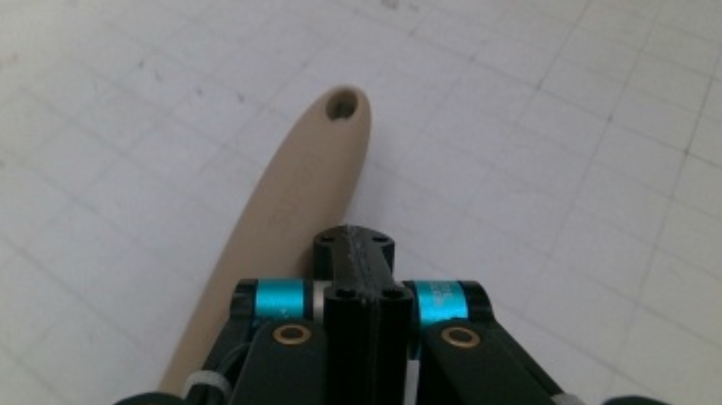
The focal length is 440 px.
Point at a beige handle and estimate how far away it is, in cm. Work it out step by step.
Pixel: (295, 206)
Edges: (236, 226), (305, 265)
Size in the image = √((305 - 236)² + (265 - 226)²) = 79 px
True size ≈ 1.8 cm
Depth = focal length × true size / size in the image = 440 × 1.8 / 79 = 10.0 cm
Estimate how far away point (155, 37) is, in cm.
15.9
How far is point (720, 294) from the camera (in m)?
0.115
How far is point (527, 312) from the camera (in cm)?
11.2
